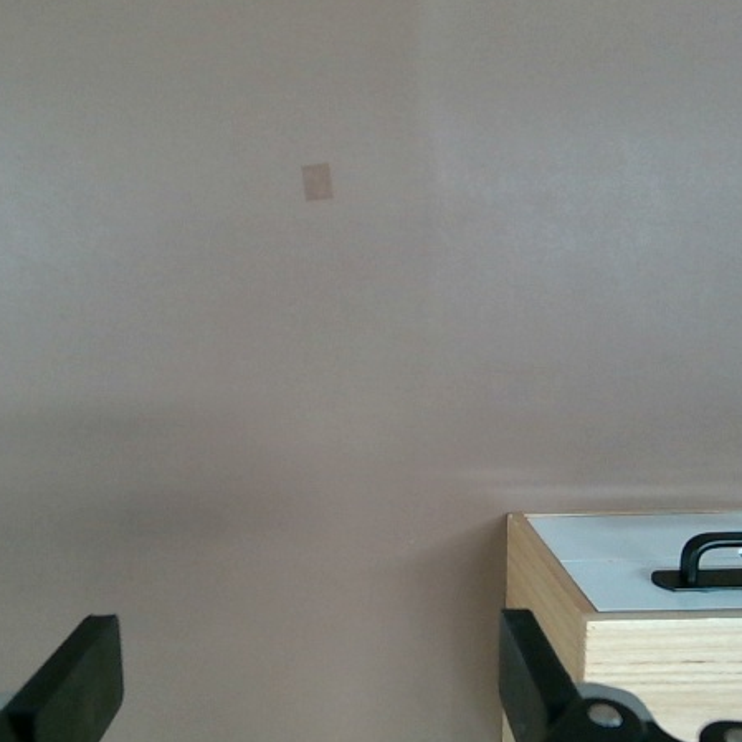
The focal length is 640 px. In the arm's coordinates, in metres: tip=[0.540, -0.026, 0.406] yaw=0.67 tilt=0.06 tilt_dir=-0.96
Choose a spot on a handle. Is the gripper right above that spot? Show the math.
Handle: at (688, 577)
Where the gripper would land: (344, 385)
Gap right in the image ≈ 0.231 m
Gap up in the image ≈ -0.111 m
Image right, in the arm's axes = (cos(yaw), sin(yaw)) = (cos(0.67), sin(0.67)) = (0.784, 0.621)
Image up, in the arm's axes = (-sin(yaw), cos(yaw)) = (-0.621, 0.784)
Move = gap right × image right + gap up × image up = 0.231 × (0.784, 0.621) + (-0.111) × (-0.621, 0.784) = (0.250, 0.056) m
New position = tip + move = (0.540, -0.026) + (0.250, 0.056) = (0.790, 0.030) m
Length of the move = √(0.250² + 0.056²) = 0.256 m
Lined up (within 0.02 m)? 0.256 ≥ 0.02, so no
